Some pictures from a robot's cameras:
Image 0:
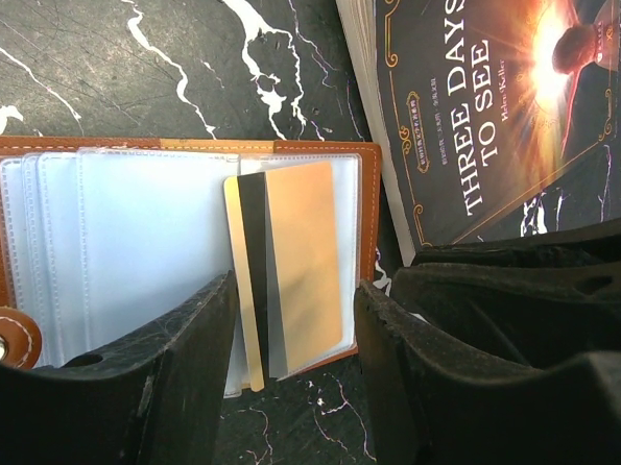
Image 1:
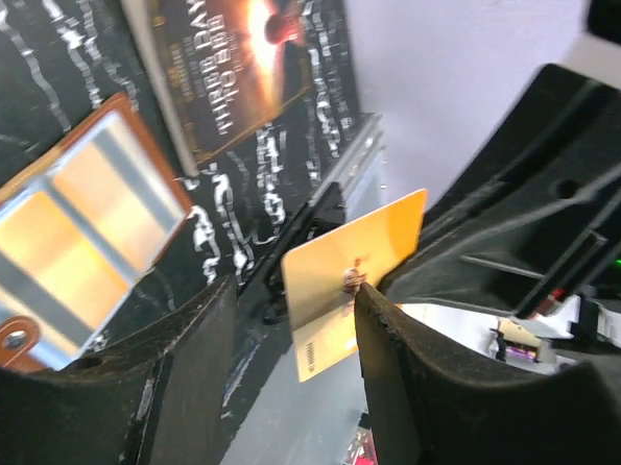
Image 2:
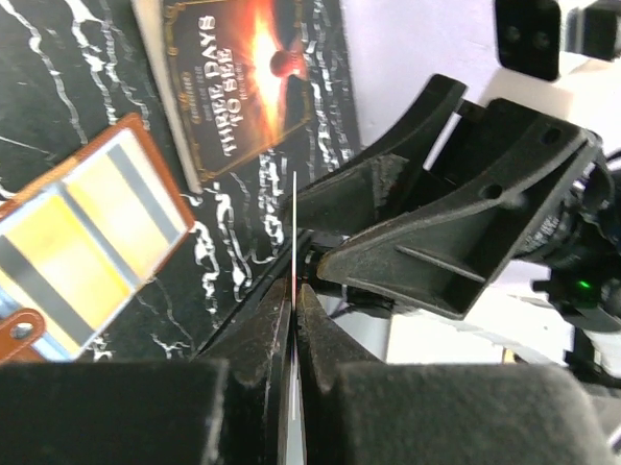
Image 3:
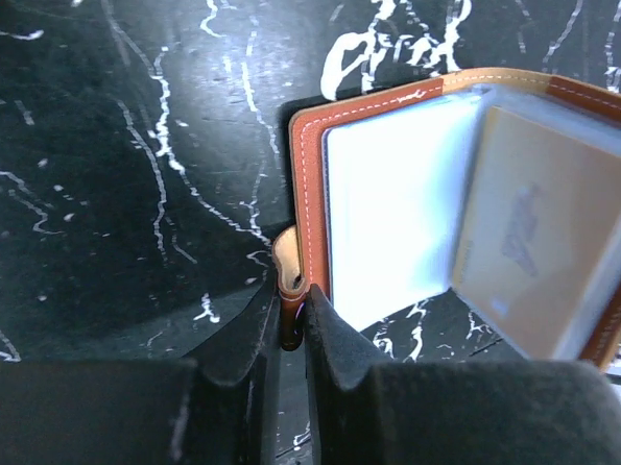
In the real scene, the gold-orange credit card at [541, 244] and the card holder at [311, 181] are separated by 82 millimetres, point to point.
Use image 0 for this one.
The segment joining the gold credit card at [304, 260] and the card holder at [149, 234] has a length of 62 millimetres.
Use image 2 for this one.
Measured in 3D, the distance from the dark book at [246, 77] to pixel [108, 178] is 173 millimetres.
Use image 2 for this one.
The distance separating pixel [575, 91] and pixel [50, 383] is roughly 239 millimetres.
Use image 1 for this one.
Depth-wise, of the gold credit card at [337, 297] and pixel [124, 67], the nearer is the gold credit card at [337, 297].
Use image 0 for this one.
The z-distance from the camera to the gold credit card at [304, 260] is 169 millimetres.
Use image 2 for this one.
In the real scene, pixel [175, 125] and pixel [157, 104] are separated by 20 millimetres, point to point.
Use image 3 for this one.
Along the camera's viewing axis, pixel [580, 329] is 138 millimetres out.
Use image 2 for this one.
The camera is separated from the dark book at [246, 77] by 375 millimetres.
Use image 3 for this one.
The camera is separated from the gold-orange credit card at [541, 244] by 143 millimetres.
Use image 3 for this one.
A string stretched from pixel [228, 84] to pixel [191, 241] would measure 51 millimetres.
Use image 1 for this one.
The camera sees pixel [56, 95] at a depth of 223 millimetres.
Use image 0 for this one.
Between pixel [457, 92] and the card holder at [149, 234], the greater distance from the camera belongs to pixel [457, 92].
